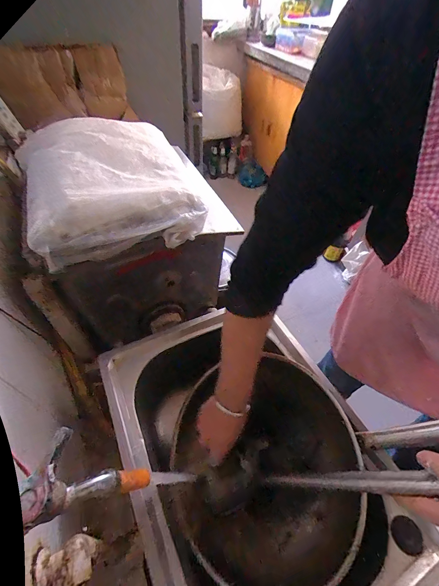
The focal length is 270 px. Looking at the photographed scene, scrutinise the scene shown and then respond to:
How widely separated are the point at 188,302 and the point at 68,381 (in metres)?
0.30

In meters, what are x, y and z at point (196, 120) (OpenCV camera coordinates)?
(-0.084, -0.637, 1.007)

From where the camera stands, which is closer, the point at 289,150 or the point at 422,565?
the point at 289,150

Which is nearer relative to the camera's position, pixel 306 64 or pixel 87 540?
pixel 87 540

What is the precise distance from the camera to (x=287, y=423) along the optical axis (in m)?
0.50

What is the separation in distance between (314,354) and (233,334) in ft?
3.19

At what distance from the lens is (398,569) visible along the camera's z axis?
332 millimetres

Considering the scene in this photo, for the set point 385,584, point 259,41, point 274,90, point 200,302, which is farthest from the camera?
point 259,41

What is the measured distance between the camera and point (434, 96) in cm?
15.4

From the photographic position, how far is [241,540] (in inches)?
16.70

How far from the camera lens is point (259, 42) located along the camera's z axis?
2.07m

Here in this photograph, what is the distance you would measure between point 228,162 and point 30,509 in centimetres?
246.8

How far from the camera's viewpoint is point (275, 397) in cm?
51.7

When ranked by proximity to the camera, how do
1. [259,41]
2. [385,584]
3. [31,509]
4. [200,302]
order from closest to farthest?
[31,509]
[385,584]
[200,302]
[259,41]

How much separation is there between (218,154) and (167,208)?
2019 mm

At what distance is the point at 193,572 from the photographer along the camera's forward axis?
398 millimetres

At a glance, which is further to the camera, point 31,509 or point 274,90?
point 274,90

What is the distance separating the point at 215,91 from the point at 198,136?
3.597 ft

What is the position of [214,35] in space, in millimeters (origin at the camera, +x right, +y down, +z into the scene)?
(-39, -1908, 2015)

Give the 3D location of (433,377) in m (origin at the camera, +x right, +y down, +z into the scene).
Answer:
(0.415, 0.164, 0.528)

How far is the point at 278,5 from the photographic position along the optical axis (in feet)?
6.44

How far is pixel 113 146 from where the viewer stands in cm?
48.8
